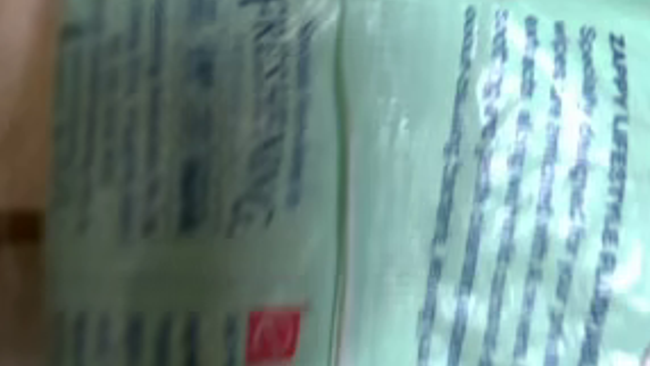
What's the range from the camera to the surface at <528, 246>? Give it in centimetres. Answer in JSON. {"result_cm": 7.1}
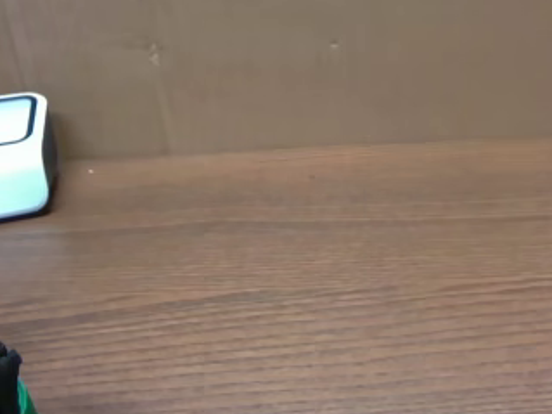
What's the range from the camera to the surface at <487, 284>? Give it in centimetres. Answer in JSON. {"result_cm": 39.6}
